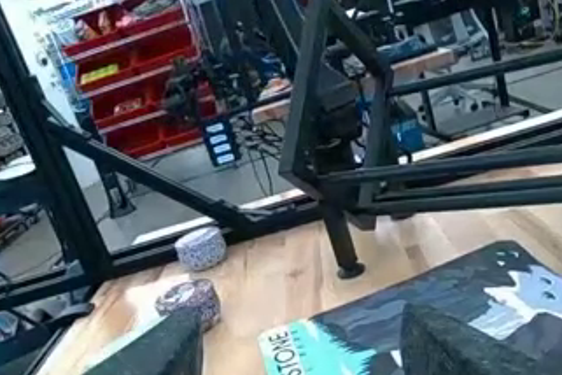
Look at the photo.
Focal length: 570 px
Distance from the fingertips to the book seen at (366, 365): 28 centimetres.
